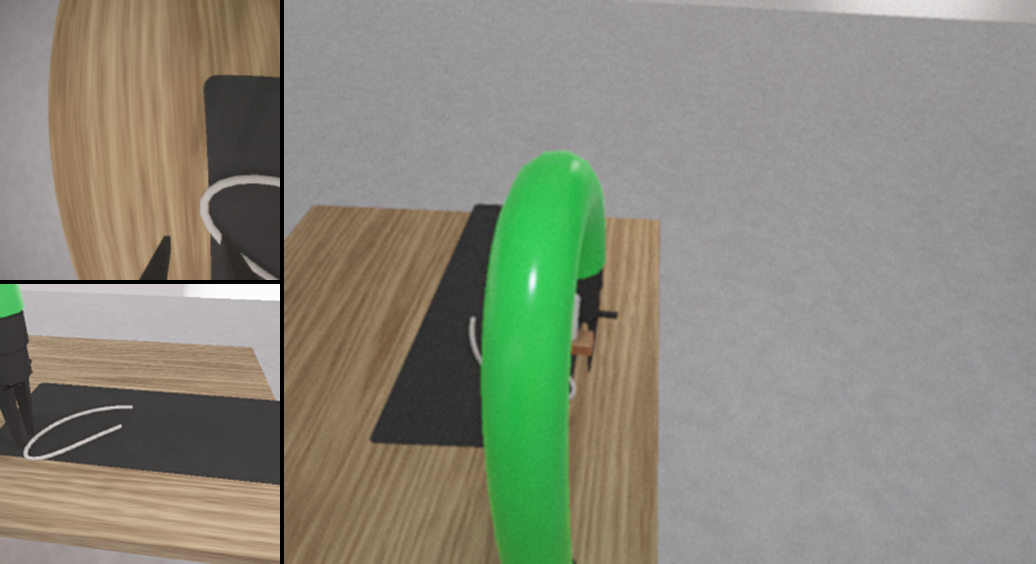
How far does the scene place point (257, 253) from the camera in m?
0.137

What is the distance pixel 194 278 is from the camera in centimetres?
14.8

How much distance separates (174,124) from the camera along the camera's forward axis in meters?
0.152

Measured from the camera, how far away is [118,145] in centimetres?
16.1

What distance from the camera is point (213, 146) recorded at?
0.478 ft

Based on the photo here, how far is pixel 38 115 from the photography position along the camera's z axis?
3.416 feet

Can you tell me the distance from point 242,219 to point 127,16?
191 mm

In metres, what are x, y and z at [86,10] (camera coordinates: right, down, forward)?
(-0.055, -0.118, 0.170)

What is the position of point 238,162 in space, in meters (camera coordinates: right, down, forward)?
(0.072, 0.016, 0.141)

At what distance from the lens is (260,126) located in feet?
0.453

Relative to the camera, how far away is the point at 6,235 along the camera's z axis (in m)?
1.121

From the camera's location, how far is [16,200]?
3.559 feet

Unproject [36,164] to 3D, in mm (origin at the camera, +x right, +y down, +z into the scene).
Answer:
(-558, 112, 1044)
